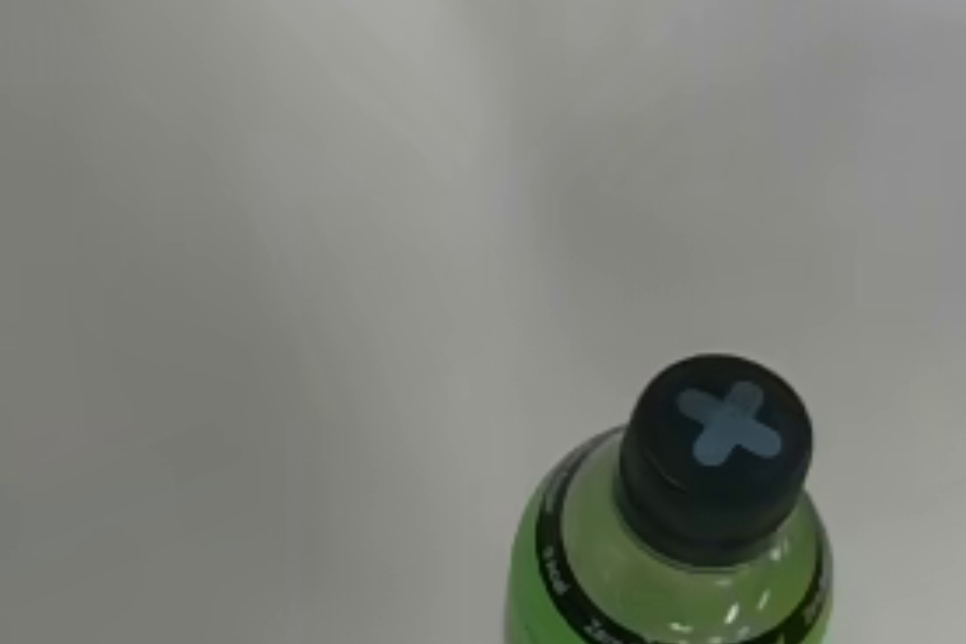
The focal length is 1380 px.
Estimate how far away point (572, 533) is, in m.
0.254
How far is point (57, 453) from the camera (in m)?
0.456
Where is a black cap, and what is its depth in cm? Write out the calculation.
Pixel: (708, 463)
Opposite edges: (665, 555), (759, 367)
Size in the image = sqrt((759 - 665)**2 + (555 - 367)**2) = 210 px
Real size ~ 3.5 cm
Distance from the camera = focal length * real size / size in the image = 1380 * 3.5 / 210 = 23.0 cm
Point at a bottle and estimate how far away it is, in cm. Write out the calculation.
Pixel: (659, 603)
Opposite edges: (509, 604), (815, 640)
Size in the image = sqrt((815 - 509)**2 + (640 - 604)**2) = 308 px
Real size ~ 5.8 cm
Distance from the camera = focal length * real size / size in the image = 1380 * 5.8 / 308 = 26.0 cm
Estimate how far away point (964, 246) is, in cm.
50.1
